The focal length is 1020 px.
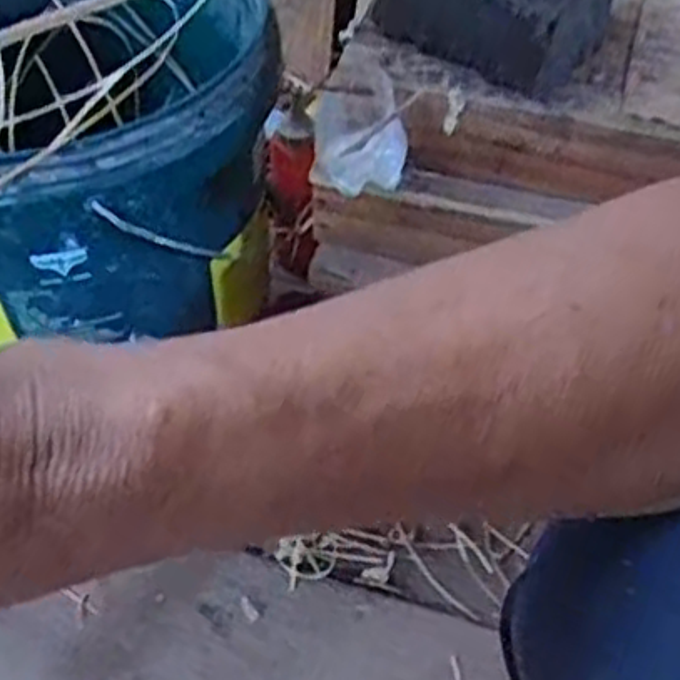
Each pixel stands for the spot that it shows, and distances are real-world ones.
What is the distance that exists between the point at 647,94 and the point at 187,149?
26.7cm

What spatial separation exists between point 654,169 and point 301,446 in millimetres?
457

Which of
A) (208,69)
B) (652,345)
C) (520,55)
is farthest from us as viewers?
(208,69)

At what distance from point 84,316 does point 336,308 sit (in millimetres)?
473

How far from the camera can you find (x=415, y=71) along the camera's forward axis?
0.578 meters

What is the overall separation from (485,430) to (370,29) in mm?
444

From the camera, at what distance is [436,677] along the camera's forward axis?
657mm

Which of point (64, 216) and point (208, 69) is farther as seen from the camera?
point (208, 69)

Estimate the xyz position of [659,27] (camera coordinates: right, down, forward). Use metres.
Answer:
(0.195, -0.191, 0.612)

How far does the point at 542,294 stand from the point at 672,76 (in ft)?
1.407

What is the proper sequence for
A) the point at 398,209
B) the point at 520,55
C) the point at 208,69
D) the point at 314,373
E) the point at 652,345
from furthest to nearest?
the point at 208,69, the point at 398,209, the point at 520,55, the point at 652,345, the point at 314,373

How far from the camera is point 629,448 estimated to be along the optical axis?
220 mm

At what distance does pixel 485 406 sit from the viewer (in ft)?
0.661

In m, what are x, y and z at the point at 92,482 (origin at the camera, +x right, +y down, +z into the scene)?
(-0.041, 0.023, 0.169)

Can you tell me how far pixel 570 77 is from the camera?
1.899ft

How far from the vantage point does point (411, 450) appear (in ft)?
0.638

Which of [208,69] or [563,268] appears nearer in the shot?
[563,268]

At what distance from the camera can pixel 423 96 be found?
57.6cm

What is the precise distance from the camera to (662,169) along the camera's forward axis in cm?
58.1

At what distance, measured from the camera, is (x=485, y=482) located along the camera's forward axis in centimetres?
20.6

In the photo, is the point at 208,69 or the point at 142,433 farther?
the point at 208,69

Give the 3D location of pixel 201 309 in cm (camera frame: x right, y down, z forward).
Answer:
(-9.5, -2.1, 70.0)

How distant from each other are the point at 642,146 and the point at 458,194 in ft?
0.364
